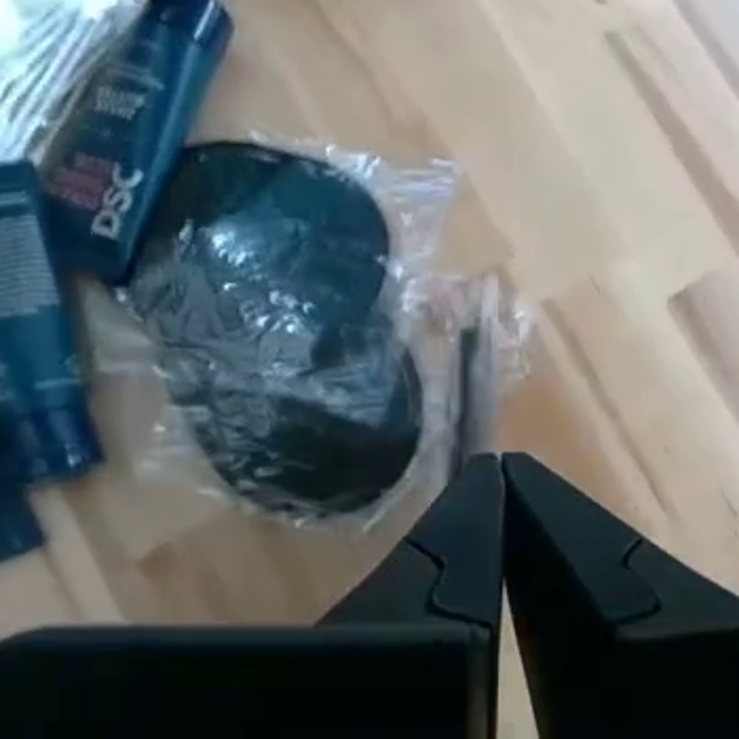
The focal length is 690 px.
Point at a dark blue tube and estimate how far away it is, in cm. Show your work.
Position in the image: (123, 134)
Endpoints: (78, 103), (179, 147)
Span in pixels = sqrt((179 - 78)^2 + (147 - 103)^2) = 110 px
Physical span ≈ 3.6 cm
Depth = focal length * physical span / span in pixels = 690 * 3.6 / 110 = 22.6 cm
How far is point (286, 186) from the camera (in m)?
0.23
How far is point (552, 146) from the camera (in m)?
0.28
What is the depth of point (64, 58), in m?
0.23
